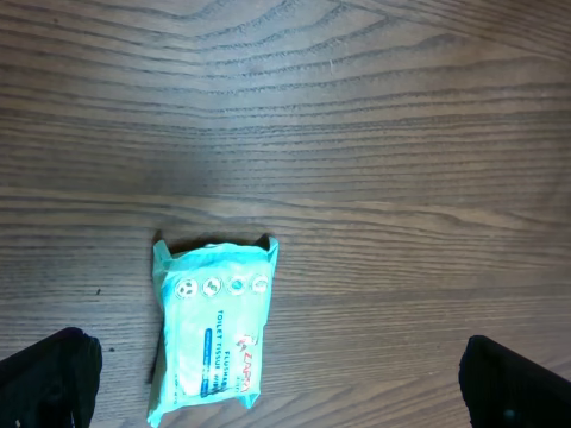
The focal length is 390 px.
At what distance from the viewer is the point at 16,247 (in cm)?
20.7

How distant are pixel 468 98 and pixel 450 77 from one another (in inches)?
0.90

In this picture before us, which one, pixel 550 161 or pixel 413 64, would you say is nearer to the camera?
pixel 413 64

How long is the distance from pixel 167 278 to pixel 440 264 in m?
0.221

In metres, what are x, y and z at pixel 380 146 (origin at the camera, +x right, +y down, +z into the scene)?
(0.065, -0.046, 0.266)

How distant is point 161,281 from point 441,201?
8.43 inches

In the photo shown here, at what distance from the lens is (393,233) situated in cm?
29.4

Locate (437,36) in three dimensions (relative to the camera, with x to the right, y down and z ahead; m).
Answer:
(0.100, -0.117, 0.255)

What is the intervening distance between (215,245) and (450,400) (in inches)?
12.08

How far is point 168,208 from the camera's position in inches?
9.01

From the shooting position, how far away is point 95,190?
0.695 ft

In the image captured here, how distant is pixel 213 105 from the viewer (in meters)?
0.220

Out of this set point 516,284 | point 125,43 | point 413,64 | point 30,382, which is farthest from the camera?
point 516,284

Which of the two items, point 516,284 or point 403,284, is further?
point 516,284

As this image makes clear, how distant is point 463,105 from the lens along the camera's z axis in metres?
0.280

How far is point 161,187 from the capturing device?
22.3 cm

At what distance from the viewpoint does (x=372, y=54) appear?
244 millimetres

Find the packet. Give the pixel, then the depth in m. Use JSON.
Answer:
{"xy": [211, 327], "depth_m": 0.236}
